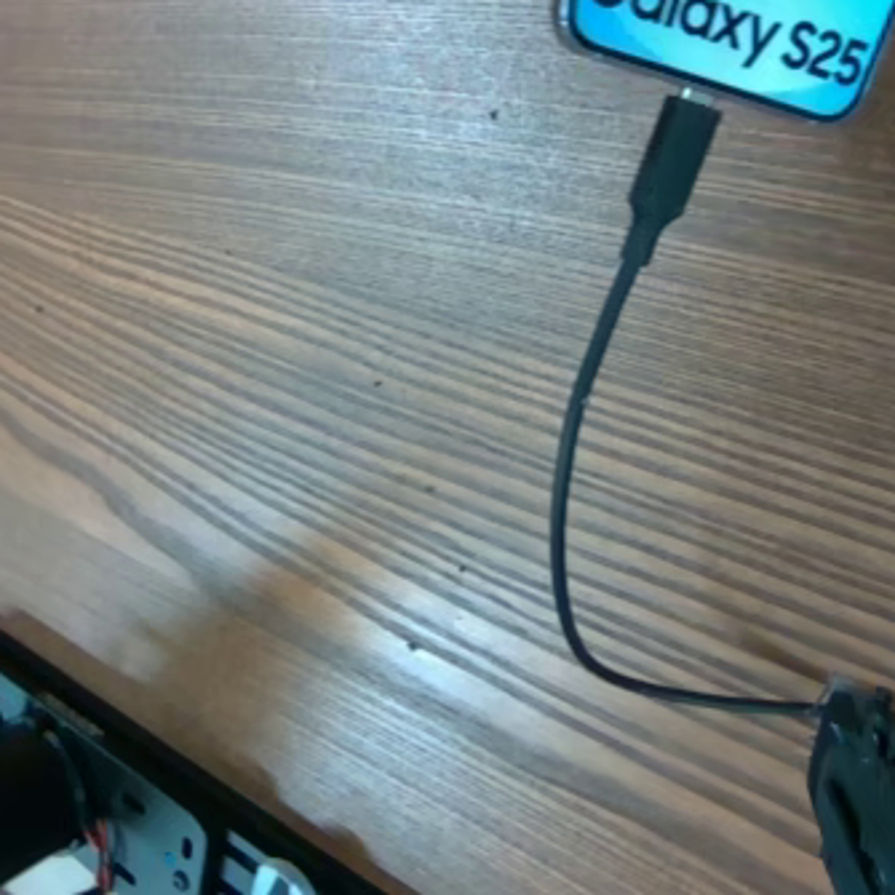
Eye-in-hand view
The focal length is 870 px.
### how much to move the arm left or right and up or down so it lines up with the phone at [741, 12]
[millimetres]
right by 65, up by 72

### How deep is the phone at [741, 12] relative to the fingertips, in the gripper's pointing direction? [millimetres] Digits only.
110

